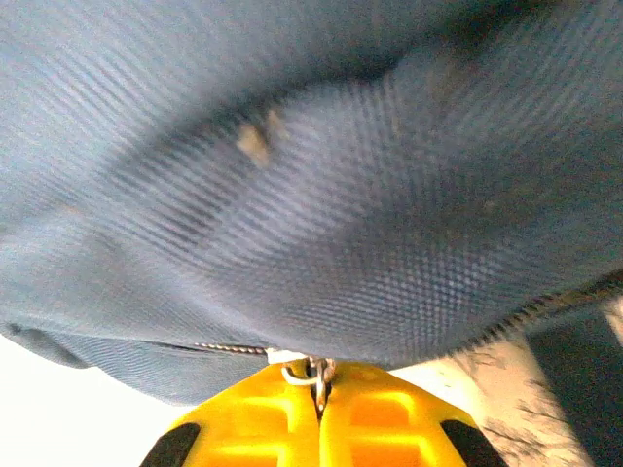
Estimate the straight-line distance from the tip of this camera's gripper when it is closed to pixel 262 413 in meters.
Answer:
0.03

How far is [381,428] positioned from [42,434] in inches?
8.25

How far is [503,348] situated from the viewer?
0.13 m

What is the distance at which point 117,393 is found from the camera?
18.2 centimetres

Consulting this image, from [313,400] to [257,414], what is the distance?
0.01 metres

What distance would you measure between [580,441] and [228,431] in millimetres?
111

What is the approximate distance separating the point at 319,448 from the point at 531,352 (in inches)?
3.88

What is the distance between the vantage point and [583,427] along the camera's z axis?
0.11m

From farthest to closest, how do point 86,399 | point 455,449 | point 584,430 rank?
1. point 86,399
2. point 584,430
3. point 455,449

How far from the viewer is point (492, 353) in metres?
0.13

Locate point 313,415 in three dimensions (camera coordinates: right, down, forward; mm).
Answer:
(0, 32, 65)

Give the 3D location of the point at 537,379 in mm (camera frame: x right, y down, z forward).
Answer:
(73, 48, 122)

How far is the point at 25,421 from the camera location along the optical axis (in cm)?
19.8

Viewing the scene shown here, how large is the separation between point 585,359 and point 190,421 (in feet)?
0.40

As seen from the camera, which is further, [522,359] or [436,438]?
[522,359]

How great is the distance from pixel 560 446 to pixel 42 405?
9.23 inches

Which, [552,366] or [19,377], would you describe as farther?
[19,377]

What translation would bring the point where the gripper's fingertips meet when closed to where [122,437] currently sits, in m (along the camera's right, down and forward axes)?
(-0.090, 0.058, 0.080)

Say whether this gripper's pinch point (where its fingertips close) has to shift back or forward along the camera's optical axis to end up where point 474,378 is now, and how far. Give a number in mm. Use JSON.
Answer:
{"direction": "forward", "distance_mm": 36}

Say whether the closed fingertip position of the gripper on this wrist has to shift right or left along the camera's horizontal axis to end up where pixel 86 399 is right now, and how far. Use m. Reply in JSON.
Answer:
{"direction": "left", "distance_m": 0.116}

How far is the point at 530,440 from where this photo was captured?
0.385 ft

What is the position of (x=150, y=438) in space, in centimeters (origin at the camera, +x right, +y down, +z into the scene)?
(-7.3, 9.1, 16.7)

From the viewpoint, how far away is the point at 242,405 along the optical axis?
70mm

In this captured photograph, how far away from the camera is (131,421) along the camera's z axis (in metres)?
0.17

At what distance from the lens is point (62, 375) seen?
20.0 centimetres

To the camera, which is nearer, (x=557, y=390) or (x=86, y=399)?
(x=557, y=390)

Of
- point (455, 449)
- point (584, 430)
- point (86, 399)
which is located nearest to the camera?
point (455, 449)
